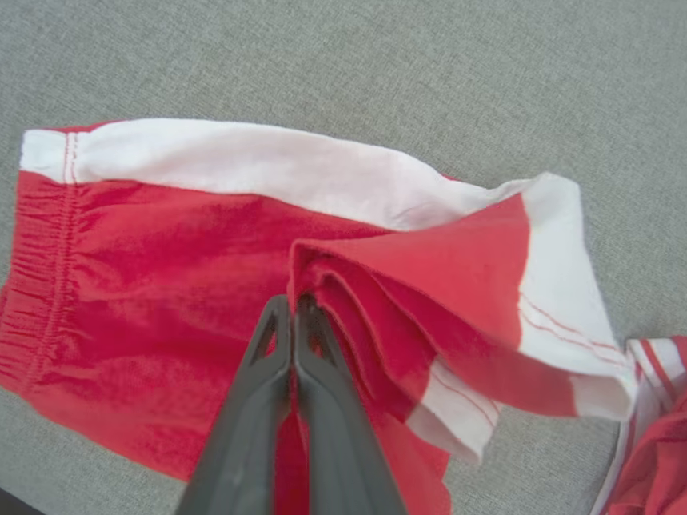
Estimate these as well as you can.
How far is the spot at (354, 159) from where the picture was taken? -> 17.0 cm.
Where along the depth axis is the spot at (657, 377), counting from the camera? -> 20.1 cm.
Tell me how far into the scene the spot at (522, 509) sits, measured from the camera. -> 19.8 cm.
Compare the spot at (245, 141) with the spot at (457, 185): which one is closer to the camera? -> The spot at (245, 141).
